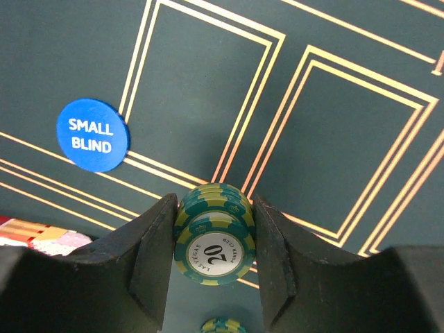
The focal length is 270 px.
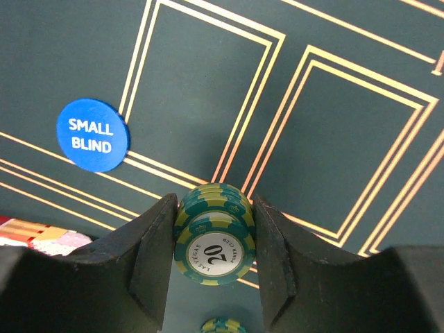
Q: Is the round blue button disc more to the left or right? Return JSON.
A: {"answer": "left"}
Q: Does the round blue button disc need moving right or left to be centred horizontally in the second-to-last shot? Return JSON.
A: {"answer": "right"}
